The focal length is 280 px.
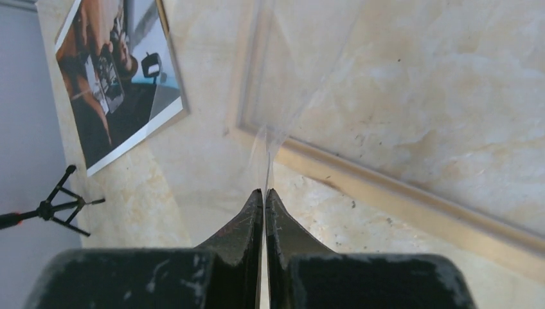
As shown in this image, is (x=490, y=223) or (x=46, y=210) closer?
(x=490, y=223)

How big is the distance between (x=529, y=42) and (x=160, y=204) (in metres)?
0.433

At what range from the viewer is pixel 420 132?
18.6 centimetres

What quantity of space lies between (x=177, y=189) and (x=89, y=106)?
0.308 m

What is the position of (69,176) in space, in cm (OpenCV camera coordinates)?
(-51.6, 5.2, 69.8)

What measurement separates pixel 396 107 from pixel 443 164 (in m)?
0.049

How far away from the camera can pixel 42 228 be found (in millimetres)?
697

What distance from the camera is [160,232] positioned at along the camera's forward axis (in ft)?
1.431

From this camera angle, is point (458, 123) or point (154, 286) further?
point (458, 123)

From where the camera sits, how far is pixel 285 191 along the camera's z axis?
0.873ft

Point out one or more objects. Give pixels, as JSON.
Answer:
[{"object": "thin clear sheet", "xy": [283, 96]}]

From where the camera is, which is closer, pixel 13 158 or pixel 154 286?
pixel 154 286

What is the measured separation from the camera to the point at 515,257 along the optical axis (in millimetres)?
150

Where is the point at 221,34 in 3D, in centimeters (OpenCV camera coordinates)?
(-5.4, -12.8, 29.0)

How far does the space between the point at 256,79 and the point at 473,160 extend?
18.5 cm

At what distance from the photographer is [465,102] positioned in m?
0.168

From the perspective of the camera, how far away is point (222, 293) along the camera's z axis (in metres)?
0.041

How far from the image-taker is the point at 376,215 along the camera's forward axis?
0.700 feet
